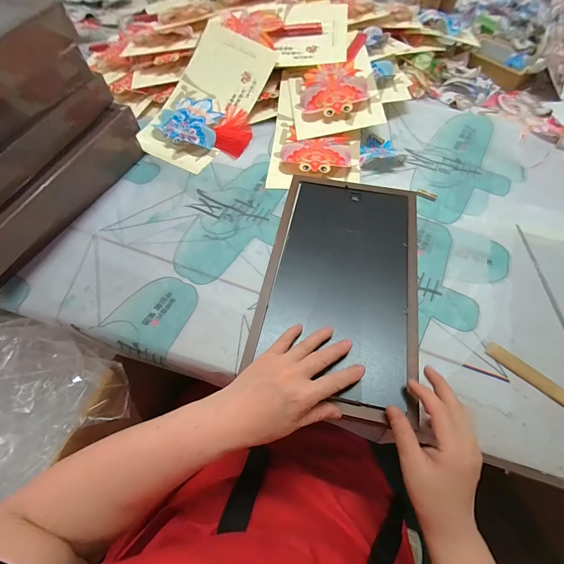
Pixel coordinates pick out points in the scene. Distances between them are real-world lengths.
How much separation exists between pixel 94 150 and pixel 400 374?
56.3cm

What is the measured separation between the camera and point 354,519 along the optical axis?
380 millimetres

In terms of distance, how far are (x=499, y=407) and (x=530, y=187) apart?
42.3 centimetres

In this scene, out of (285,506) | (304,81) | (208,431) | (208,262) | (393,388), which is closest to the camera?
(208,431)

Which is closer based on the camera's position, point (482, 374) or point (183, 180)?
point (482, 374)

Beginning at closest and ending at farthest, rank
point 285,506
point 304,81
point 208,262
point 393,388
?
point 393,388 → point 285,506 → point 208,262 → point 304,81

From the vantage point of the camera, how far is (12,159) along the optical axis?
409mm

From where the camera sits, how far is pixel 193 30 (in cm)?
69.4

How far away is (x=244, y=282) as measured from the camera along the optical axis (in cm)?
44.5

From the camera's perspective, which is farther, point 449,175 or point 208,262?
point 449,175

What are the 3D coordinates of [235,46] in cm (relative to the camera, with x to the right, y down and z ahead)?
(-9.6, -49.2, 61.0)

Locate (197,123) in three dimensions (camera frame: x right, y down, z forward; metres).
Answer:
(-0.171, -0.321, 0.591)

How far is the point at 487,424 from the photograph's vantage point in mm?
344

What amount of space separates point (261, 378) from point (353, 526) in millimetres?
268

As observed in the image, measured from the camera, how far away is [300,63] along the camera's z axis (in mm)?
621

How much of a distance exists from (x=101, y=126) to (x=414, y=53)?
0.707 metres

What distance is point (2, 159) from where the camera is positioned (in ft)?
1.309

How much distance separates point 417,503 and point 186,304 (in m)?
0.351

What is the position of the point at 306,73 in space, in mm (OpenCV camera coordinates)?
(51, -439, 612)

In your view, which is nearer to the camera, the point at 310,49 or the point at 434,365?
the point at 434,365

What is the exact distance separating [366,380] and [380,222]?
0.234 metres

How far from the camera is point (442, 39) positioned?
690 mm

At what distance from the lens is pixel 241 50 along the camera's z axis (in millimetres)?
611
